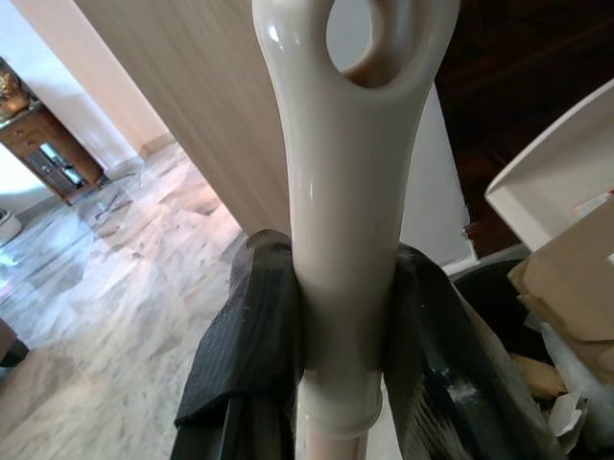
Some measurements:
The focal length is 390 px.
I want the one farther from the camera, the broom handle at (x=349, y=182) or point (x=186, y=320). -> Point (x=186, y=320).
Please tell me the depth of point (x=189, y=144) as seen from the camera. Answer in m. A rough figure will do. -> Close to 1.08 m.
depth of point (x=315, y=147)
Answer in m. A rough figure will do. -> Looks like 0.06 m.
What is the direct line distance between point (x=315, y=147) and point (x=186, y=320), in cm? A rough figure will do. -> Just about 130 cm.
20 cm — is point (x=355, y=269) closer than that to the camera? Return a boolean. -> true
